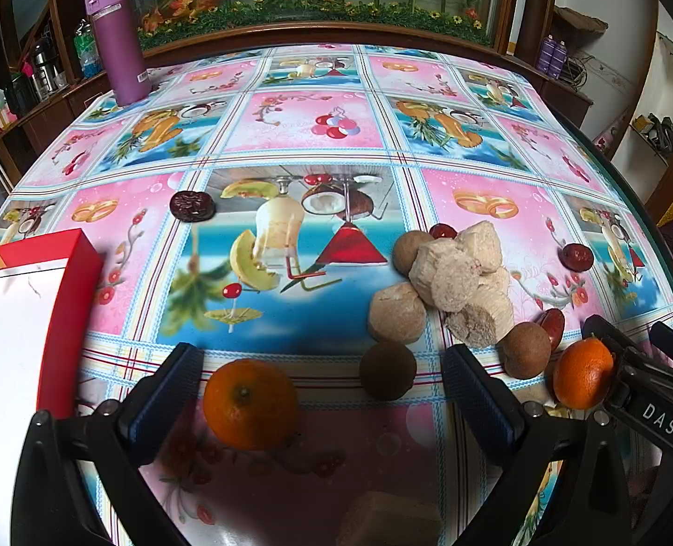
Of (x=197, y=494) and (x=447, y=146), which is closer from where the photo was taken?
(x=197, y=494)

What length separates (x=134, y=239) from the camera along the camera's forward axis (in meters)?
0.14

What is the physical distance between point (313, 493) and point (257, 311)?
0.264 ft

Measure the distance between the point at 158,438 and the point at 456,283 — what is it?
11.5cm

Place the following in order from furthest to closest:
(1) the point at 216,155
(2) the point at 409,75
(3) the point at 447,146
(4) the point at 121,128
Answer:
(2) the point at 409,75, (4) the point at 121,128, (3) the point at 447,146, (1) the point at 216,155

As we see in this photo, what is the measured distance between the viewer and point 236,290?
128 millimetres

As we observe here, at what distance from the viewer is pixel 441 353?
116 mm

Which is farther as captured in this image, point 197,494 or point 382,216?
point 382,216

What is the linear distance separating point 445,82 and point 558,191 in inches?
9.35

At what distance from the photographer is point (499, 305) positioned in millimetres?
100

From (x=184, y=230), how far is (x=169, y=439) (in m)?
0.11

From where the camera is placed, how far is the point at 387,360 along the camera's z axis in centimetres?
9.5

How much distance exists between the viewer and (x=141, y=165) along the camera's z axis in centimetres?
18.6

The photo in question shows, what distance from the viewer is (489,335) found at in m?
0.10

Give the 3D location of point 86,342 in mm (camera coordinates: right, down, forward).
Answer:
(-128, 37, 103)

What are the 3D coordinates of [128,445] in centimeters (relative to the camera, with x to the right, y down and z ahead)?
(-5.4, 4.6, 5.0)

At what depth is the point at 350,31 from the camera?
2.648 feet

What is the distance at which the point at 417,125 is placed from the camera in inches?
9.04

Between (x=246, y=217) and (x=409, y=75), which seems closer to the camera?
(x=246, y=217)

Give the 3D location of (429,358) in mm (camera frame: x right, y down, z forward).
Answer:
(40, 36, 114)

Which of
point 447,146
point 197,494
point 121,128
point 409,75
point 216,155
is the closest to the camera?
point 197,494

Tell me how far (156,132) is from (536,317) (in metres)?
0.34

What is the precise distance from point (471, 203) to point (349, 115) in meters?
0.14
